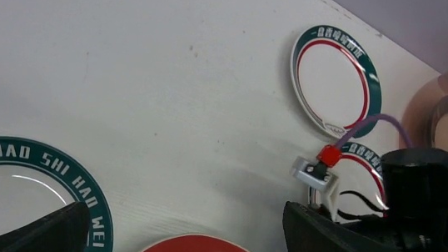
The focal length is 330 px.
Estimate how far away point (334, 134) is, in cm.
49.9
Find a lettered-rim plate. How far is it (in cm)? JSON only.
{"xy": [321, 35], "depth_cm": 53.3}
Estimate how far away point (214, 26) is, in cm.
46.2
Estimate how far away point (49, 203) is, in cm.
33.0
